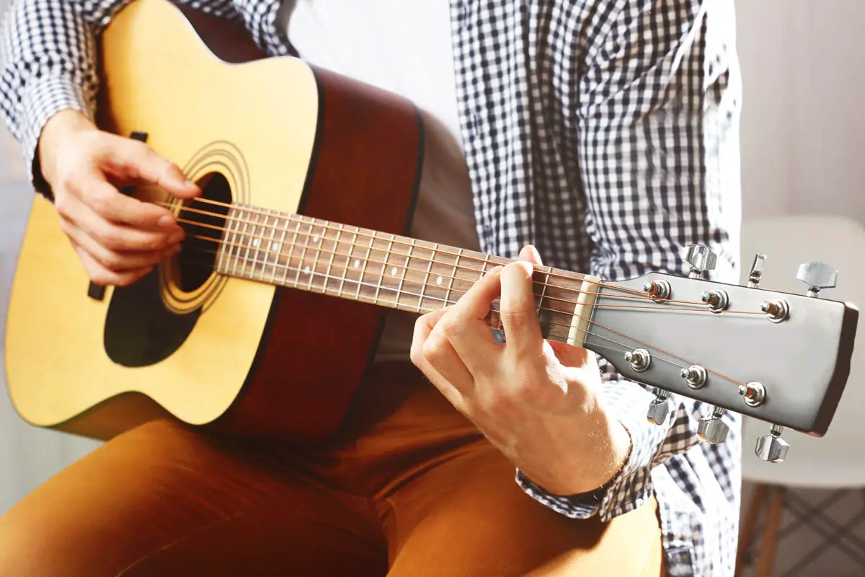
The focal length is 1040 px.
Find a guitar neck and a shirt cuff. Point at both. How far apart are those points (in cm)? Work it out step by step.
Guitar neck: pixel (377, 267), depth ≈ 88.0 cm
Shirt cuff: pixel (631, 471), depth ≈ 83.3 cm
Offset across the image ≈ 26.3 cm
Depth offset = 88.0 - 83.3 = 4.7 cm
Distance = sqrt(offset across the image^2 + depth offset^2) = sqrt(26.3^2 + 4.7^2) = 26.7 cm
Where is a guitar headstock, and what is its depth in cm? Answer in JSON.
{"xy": [731, 345], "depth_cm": 70.3}
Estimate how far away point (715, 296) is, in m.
0.702
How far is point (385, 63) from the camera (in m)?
1.138
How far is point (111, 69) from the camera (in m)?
1.228
